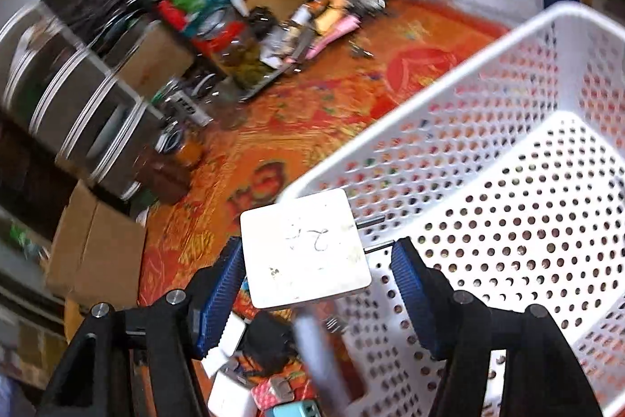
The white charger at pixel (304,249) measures 5 centimeters across.
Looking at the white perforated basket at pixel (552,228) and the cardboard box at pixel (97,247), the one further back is the cardboard box.
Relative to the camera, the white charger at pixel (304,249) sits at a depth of 12 centimeters.
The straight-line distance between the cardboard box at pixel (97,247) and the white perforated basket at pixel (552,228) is 74 centimeters.
